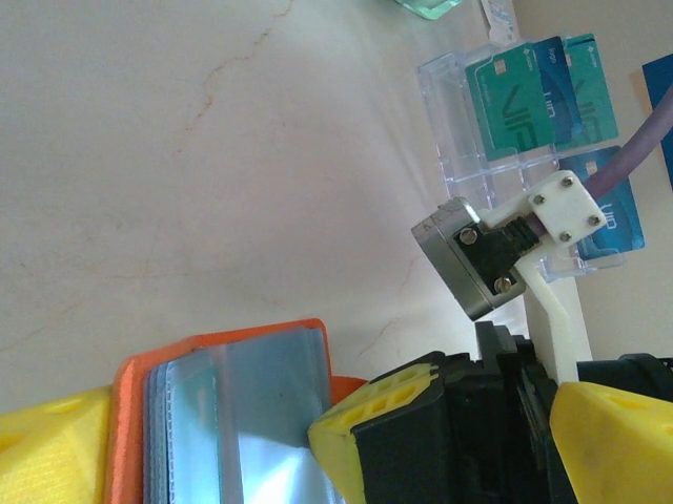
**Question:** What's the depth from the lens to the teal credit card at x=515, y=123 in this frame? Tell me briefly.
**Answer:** Roughly 13.3 inches from the viewpoint.

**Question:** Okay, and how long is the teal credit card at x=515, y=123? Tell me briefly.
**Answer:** Probably 3.2 inches.

